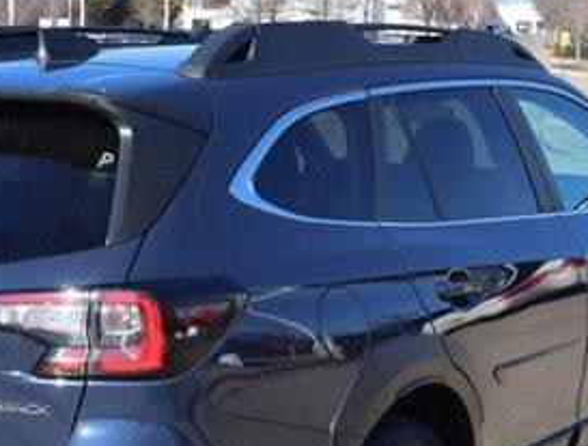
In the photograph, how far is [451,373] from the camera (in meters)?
3.83

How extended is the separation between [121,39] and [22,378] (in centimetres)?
192

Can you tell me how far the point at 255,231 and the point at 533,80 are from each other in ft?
6.40

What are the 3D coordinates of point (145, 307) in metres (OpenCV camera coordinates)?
(-0.32, 0.18, 2.98)

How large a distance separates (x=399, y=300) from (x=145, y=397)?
925mm

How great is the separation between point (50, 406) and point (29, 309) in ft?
0.72

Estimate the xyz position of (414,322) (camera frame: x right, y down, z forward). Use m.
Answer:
(0.32, 0.26, 3.67)

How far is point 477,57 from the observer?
4.73 metres

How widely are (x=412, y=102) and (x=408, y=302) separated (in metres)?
0.78

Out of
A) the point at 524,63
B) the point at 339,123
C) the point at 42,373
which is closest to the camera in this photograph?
the point at 42,373

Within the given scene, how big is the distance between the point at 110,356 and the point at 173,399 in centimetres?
17

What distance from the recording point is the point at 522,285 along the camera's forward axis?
425 cm

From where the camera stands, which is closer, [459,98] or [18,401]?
[18,401]

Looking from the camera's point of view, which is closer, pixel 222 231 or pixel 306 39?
pixel 222 231

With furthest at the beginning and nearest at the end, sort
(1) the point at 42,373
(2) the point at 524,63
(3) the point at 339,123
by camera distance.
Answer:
1. (2) the point at 524,63
2. (3) the point at 339,123
3. (1) the point at 42,373

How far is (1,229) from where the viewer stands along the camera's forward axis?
3.19 m

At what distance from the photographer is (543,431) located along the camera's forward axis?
452 centimetres

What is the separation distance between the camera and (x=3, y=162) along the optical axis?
3.33 meters

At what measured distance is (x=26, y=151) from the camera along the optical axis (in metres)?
3.33

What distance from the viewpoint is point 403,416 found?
3.79 m

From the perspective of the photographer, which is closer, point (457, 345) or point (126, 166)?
point (126, 166)

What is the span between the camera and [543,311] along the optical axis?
14.3ft

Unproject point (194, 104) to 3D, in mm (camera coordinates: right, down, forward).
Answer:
(-243, -289, 3396)
